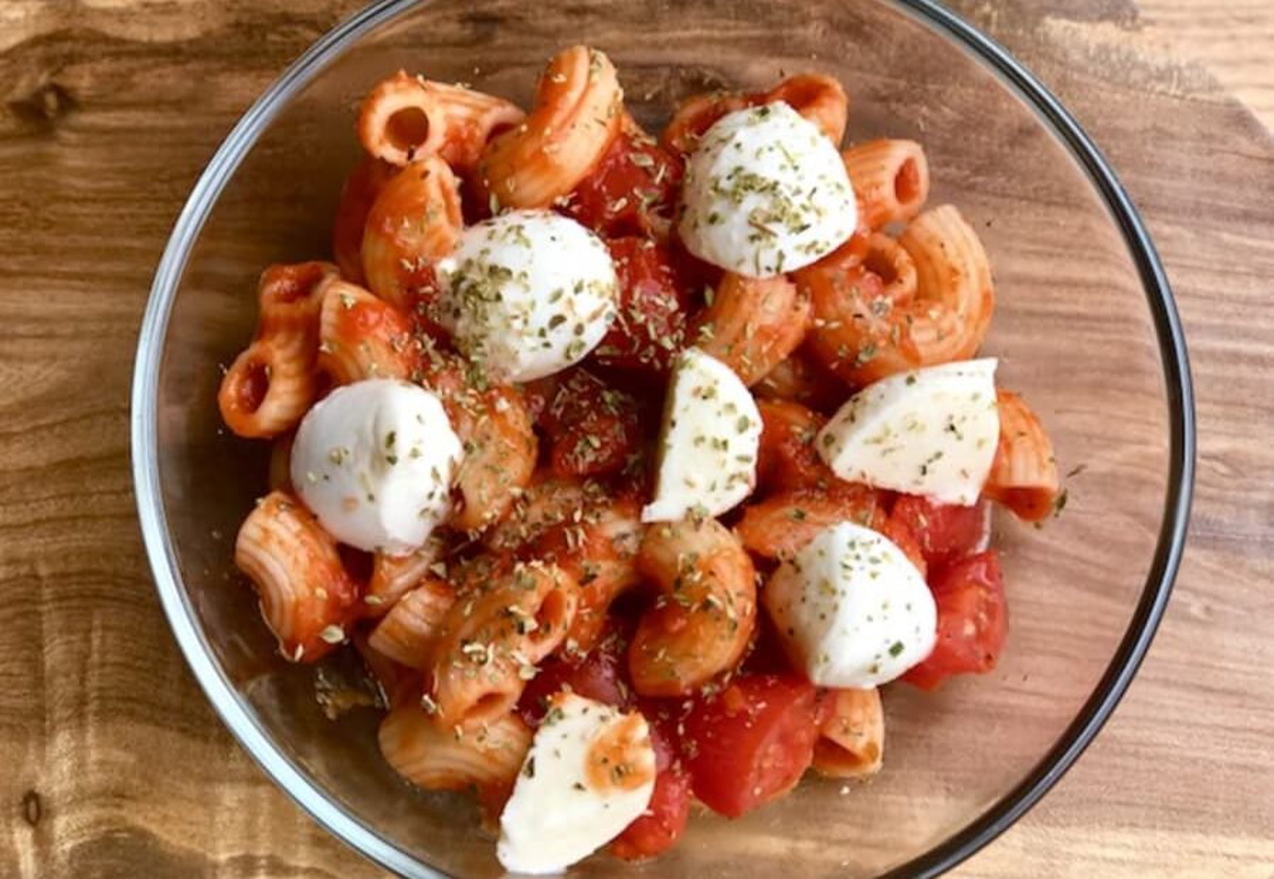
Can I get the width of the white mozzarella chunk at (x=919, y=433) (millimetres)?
It measures about 22 millimetres.
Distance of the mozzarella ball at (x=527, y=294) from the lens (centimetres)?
About 39.1 centimetres.
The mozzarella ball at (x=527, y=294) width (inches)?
roughly 1.2 inches
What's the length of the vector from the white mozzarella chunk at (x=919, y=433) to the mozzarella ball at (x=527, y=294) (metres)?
About 0.071 metres apart.
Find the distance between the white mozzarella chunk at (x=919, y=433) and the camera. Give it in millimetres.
399 millimetres, roughly.
